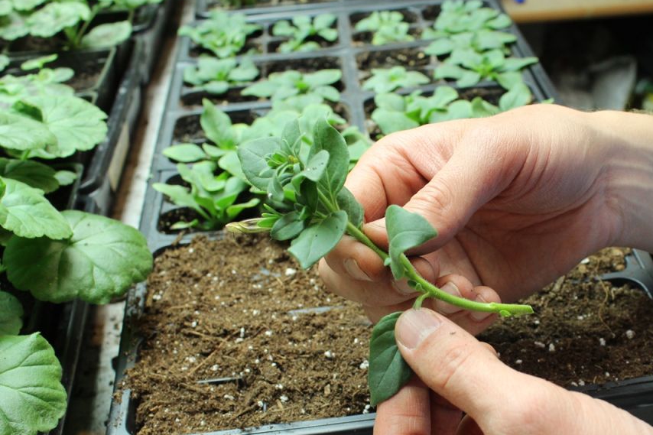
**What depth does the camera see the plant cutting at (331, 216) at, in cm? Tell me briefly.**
That's 39.8 centimeters.

